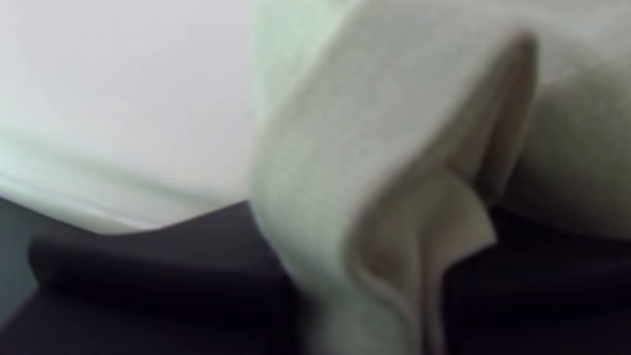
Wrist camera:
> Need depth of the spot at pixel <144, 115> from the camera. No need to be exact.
about 60 cm
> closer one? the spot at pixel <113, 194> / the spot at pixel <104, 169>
the spot at pixel <104, 169>
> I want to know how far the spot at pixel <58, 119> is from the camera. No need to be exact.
about 67 cm
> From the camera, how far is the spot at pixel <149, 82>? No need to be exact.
about 51 cm
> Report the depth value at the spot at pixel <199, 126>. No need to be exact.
about 61 cm
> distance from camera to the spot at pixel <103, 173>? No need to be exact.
about 91 cm
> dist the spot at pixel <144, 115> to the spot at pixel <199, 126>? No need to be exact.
about 8 cm
